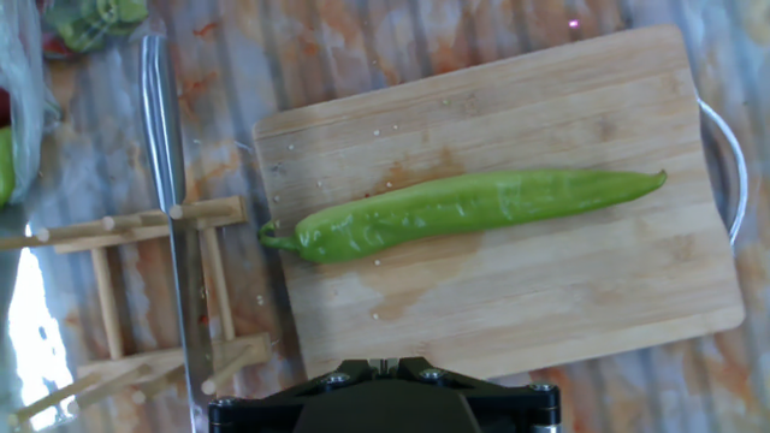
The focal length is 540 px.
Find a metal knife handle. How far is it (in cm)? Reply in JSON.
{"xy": [157, 79], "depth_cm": 35.5}
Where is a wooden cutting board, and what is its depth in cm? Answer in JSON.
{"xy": [503, 301], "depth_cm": 42.0}
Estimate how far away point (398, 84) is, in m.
0.442
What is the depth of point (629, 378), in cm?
43.0
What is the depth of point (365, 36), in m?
0.443
